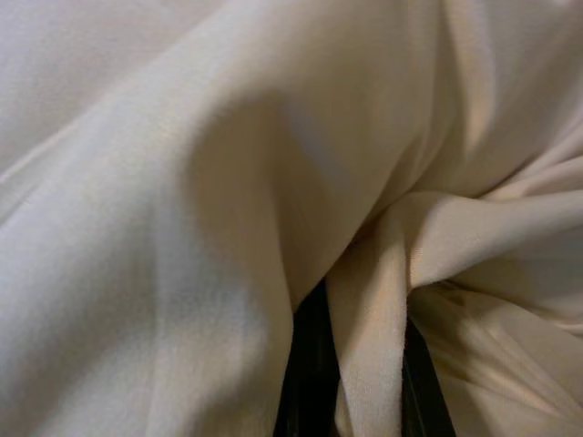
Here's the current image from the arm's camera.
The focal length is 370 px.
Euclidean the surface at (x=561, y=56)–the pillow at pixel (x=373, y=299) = 6.8 cm
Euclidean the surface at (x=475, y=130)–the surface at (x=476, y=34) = 2.0 cm
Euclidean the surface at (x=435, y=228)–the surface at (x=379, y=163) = 1.9 cm
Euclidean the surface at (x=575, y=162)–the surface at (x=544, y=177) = 0.8 cm
